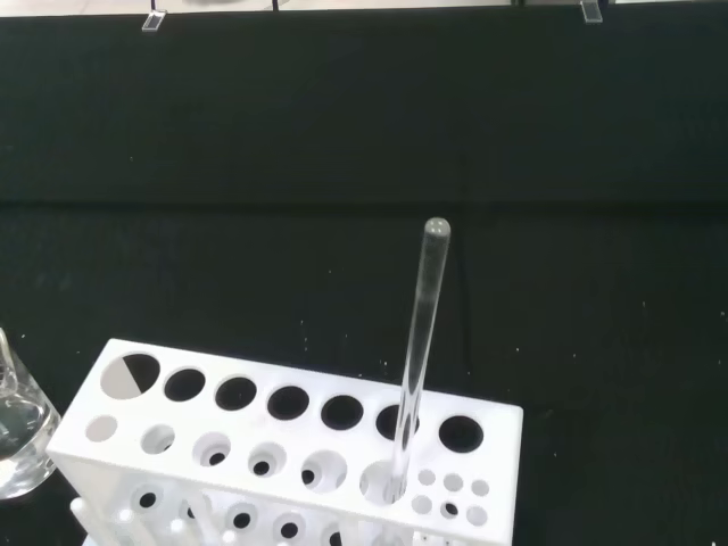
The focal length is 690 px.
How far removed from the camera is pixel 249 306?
0.513 meters

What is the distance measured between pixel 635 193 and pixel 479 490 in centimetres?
35.0

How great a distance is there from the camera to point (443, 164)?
2.011 ft

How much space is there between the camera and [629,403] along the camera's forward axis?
1.456 ft

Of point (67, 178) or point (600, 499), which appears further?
point (67, 178)

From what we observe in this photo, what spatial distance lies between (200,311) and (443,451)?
0.247 metres

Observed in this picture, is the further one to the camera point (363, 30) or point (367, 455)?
point (363, 30)

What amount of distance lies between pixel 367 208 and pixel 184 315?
173 millimetres

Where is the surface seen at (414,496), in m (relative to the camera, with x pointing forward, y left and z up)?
(0.317, -0.021, -0.101)

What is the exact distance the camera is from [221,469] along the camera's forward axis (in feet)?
1.081

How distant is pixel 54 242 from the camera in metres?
0.569

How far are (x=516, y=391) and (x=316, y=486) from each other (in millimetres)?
143

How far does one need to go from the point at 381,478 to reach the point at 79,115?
1.720 feet

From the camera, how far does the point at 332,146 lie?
2.097 feet

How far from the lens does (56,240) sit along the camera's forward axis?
570mm

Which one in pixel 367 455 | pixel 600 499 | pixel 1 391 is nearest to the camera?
pixel 367 455

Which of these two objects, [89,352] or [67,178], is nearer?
[89,352]

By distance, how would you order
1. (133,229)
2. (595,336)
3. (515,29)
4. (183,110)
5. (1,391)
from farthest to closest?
(515,29)
(183,110)
(133,229)
(595,336)
(1,391)

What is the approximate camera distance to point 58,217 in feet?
1.933

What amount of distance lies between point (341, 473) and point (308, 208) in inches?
9.87

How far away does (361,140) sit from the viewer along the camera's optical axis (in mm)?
642

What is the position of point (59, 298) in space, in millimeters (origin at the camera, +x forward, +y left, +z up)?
(528, 231, -18)

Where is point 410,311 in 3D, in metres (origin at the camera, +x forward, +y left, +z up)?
(0.503, -0.031, -0.027)
